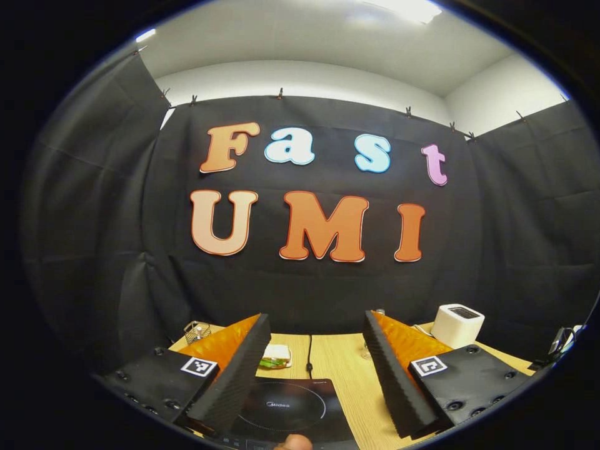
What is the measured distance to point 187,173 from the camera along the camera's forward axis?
829 mm

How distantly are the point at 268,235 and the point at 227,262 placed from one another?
8.78 inches

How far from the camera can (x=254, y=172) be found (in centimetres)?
81.5

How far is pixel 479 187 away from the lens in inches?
31.58

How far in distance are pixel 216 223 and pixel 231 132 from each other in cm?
49.1

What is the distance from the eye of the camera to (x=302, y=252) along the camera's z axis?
79.6 cm

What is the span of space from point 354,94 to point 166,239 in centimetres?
164.0

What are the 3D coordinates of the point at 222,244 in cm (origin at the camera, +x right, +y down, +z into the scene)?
(-33.2, 9.5, 80.4)

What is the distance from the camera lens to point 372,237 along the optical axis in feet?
2.61

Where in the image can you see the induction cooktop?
(289, 406)

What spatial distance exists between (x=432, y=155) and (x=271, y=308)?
115.6 centimetres

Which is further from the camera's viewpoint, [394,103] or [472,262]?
[394,103]

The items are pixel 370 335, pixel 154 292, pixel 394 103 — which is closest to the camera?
pixel 370 335

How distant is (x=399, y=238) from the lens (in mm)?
791

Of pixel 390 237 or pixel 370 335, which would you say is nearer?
pixel 370 335

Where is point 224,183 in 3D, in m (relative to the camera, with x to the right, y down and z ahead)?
(-0.332, -0.205, 0.816)

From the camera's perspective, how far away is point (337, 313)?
0.79 metres

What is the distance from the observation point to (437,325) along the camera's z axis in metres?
0.57
